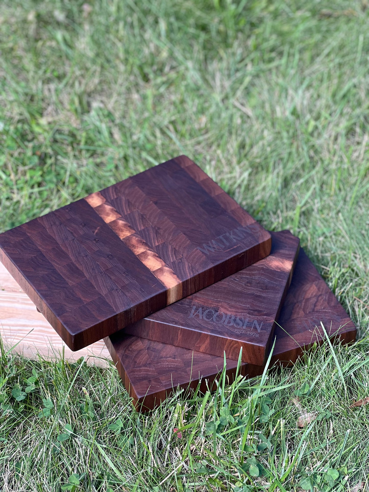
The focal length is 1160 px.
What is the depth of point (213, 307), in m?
1.878
